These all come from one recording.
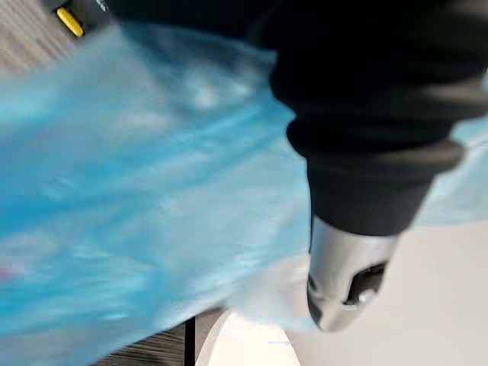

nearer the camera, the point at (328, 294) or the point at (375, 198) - the point at (375, 198)
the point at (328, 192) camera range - 2 inches
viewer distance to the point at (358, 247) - 2 inches
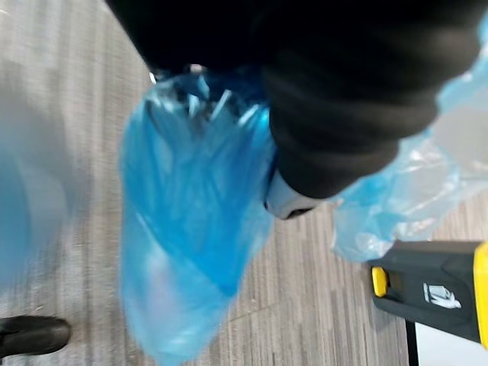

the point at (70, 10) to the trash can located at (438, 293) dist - 53 inches
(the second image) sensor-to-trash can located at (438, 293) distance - 31 inches
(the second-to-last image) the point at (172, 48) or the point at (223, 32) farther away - the point at (172, 48)
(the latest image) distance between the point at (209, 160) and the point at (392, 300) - 45 inches
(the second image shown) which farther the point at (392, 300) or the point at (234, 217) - the point at (392, 300)
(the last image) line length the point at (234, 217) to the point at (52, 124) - 22 inches
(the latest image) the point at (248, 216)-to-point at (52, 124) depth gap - 14 inches
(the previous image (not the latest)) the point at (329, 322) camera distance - 3 inches
